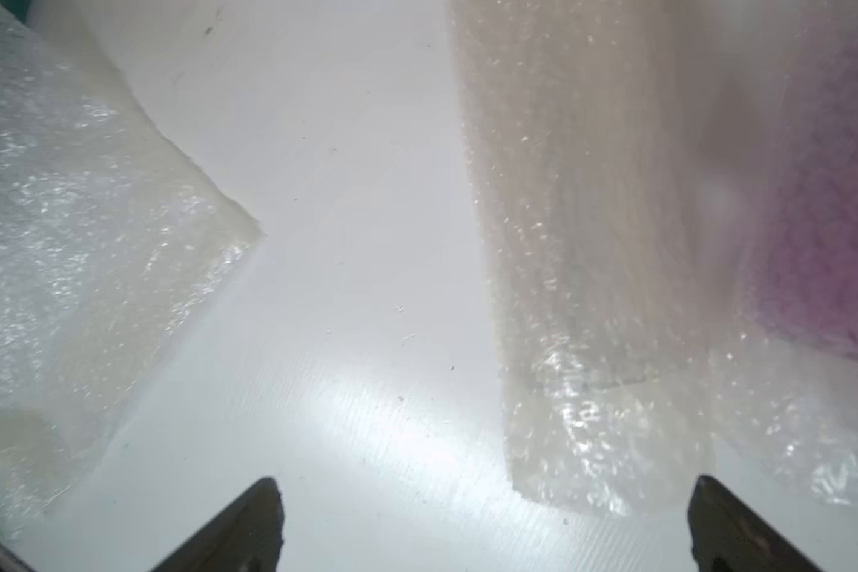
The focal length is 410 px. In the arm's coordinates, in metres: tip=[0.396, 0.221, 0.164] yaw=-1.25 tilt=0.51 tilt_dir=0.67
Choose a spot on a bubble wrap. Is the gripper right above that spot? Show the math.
Bubble wrap: at (63, 235)
Spot straight below the gripper: (523, 370)
Error right in the image ≈ -0.345 m
Error up in the image ≈ 0.079 m
Image right, in the arm's axes = (cos(yaw), sin(yaw)) = (cos(-1.25), sin(-1.25)) = (0.315, -0.949)
Image up, in the arm's axes = (-sin(yaw), cos(yaw)) = (0.949, 0.315)
Move = error right * image right + error up * image up = -0.345 * (0.315, -0.949) + 0.079 * (0.949, 0.315) = (-0.034, 0.352) m
Target = tip + move = (0.396, 0.221) + (-0.034, 0.352) = (0.362, 0.573) m
Length of the move = sqrt((-0.034)^2 + 0.352^2) = 0.354 m
Lined up (within 0.02 m)? 0.354 >= 0.02, so no
